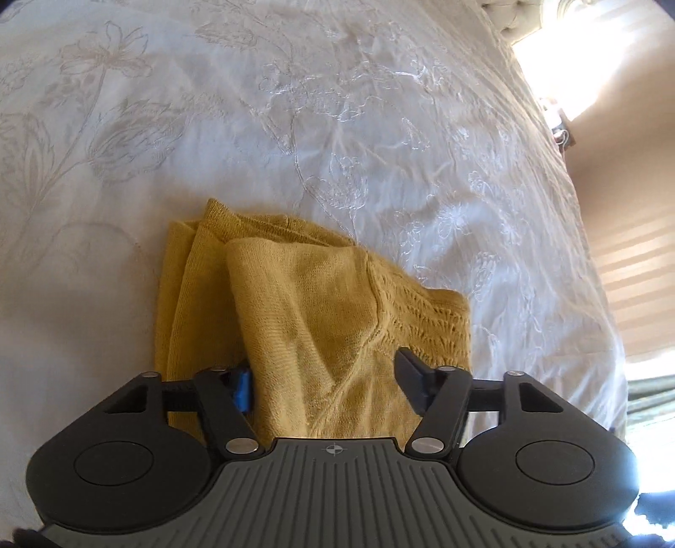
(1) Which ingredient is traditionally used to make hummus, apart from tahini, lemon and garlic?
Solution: Chickpeas
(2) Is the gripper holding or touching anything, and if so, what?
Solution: The gripper appears to be in contact with the mustard-yellow knit fabric.
(3) I need to know which is nearer the camera, the surface at (x=188, y=109) or the white embroidered bedspread near (x=295, y=126). Use a full sentence.
Solution: The nearer to the camera, of the surface at (x=188, y=109) and the white embroidered bedspread near (x=295, y=126), is the surface at (x=188, y=109).
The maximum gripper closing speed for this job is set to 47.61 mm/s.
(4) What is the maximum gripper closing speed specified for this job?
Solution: 47.61 mm/s
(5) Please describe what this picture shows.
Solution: A black two-fingered gripper is positioned over a mustard-yellow knit garment lying on a pale, embroidered fabric surface in bright light.
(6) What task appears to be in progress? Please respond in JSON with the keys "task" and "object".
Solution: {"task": "folding or handling a garment", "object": "mustard-yellow knit garment"}
